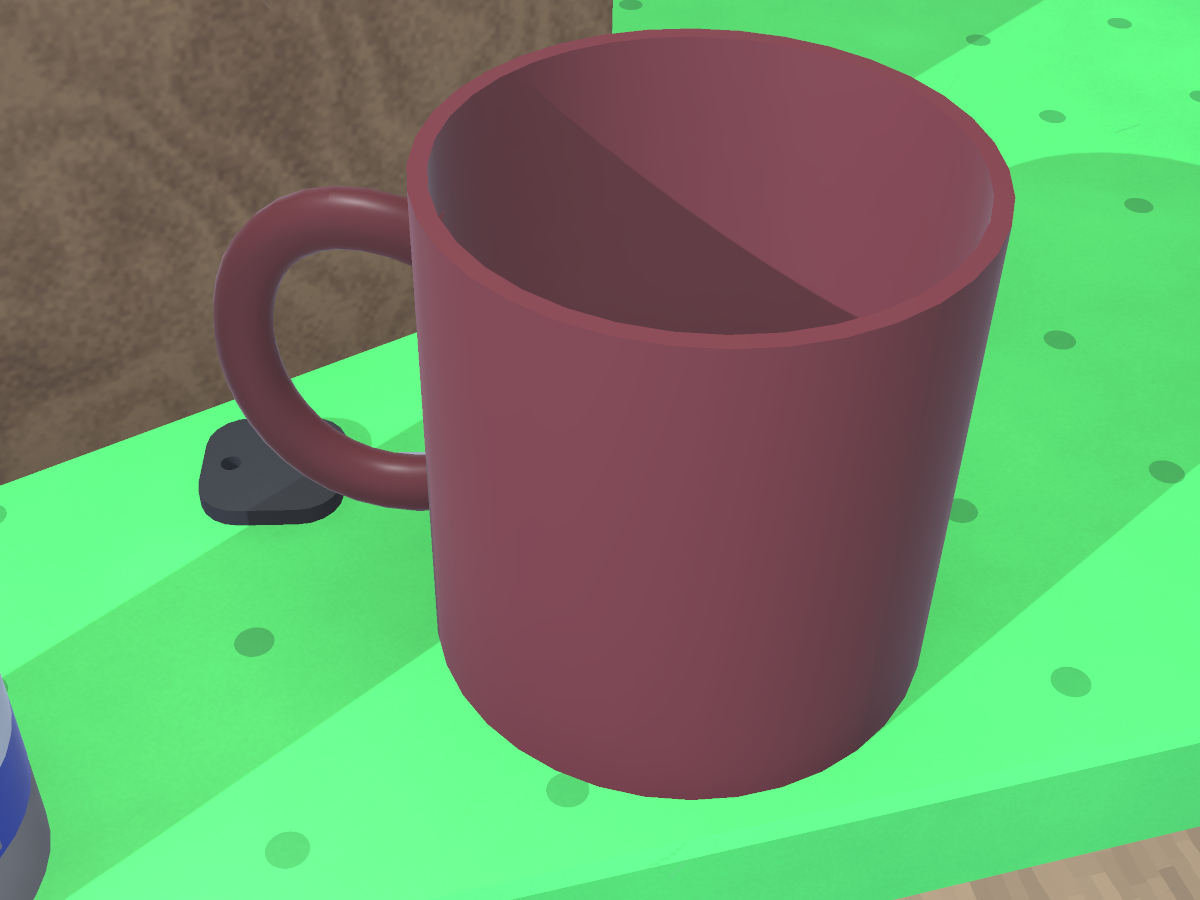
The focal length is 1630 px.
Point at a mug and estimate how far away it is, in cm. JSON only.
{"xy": [657, 470], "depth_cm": 21.9}
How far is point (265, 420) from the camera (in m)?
0.278
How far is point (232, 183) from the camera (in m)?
0.310
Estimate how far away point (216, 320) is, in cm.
26.8
